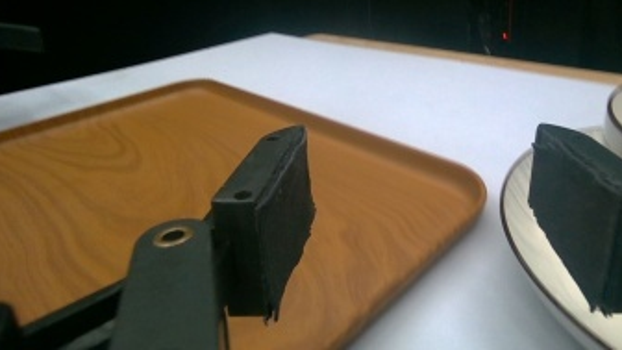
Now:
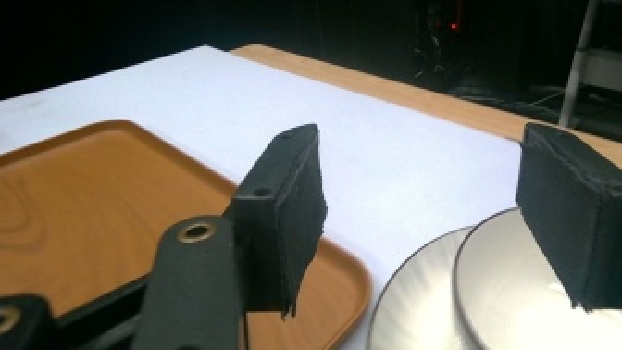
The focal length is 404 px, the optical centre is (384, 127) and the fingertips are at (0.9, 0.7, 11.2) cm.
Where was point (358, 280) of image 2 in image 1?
[465, 186]
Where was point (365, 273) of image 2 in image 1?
[475, 175]
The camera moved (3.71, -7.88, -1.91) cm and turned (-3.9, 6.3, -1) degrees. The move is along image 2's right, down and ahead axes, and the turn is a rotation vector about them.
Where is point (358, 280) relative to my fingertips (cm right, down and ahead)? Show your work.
Same point in image 1: (465, 186)
Lens distortion: small
With the camera's turn undone = (465, 186) rotated by (3.9, -6.3, 1) degrees = (418, 158)
Shift in y = 158 - 280 = -122 px
Pixels from centre = 158 - 127 = 31 px
Depth = (focal length * move down - pixels from centre * move ahead) / shift = (404 * (-7.88) - 31 * (-1.91)) / (-122) = (-3183.52 - (-59.21)) / (-122) = -3124.31 / (-122) = 25.6 cm
Right of the camera = (x - centre x) * depth / focal length = (358 - 384) * 25.6 / 404 = -1.6 cm
Down from the camera = (y - centre y) * depth / focal length = (280 - 127) * 25.6 / 404 = 9.7 cm
Offset = (right, down, depth) - fingertips = (-1.6, 9.7, 25.6) - (0.9, 0.7, 11.2) = (-2.5, 9.0, 14.4) cm
Between the fingers? no
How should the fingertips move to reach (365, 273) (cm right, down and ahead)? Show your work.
Same point in image 1: (475, 175)
Lens distortion: small
With the camera's turn undone = (475, 175) rotated by (3.9, -6.3, 1) degrees = (428, 148)
Shift in y = 148 - 273 = -125 px
Pixels from centre = 148 - 127 = 21 px
Depth = (focal length * move down - pixels from centre * move ahead) / shift = (404 * (-7.88) - 21 * (-1.91)) / (-125) = (-3183.52 - (-40.11)) / (-125) = -3143.41 / (-125) = 25.1 cm
Right of the camera = (x - centre x) * depth / focal length = (365 - 384) * 25.1 / 404 = -1.2 cm
Down from the camera = (y - centre y) * depth / focal length = (273 - 127) * 25.1 / 404 = 9.1 cm
Offset = (right, down, depth) - fingertips = (-1.2, 9.1, 25.1) - (0.9, 0.7, 11.2) = (-2.1, 8.4, 13.9) cm
Between the fingers? no
